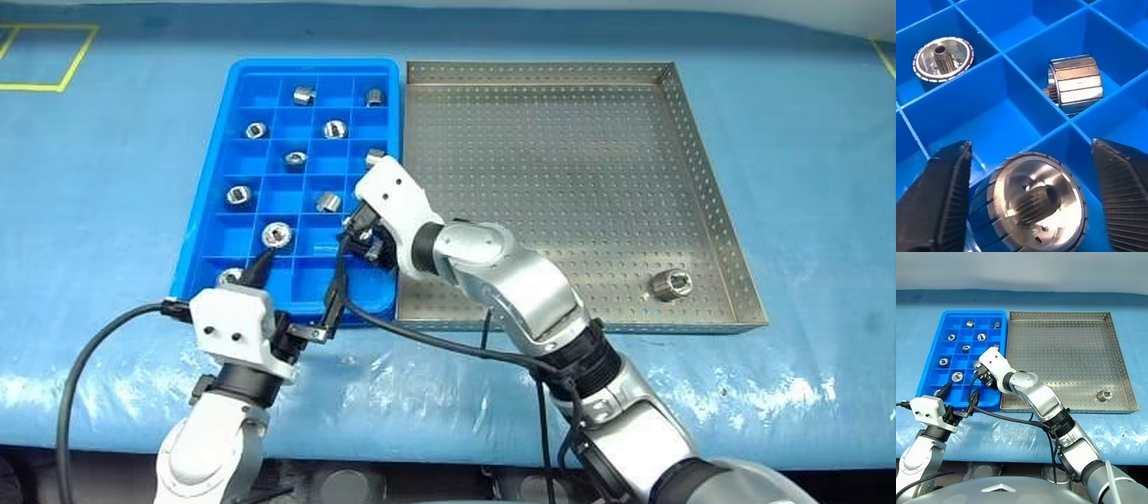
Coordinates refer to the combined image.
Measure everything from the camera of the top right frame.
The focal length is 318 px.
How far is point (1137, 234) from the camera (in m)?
0.072
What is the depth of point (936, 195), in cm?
7.0
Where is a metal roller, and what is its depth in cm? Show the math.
Pixel: (1030, 209)
Edge pixels: (974, 232), (1081, 189)
Apparent size = √((1081 - 974)² + (232 - 189)²) = 115 px
Real size ≈ 4.4 cm
Distance = focal length · real size / apparent size = 318 · 4.4 / 115 = 12.2 cm
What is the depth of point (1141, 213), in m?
0.071
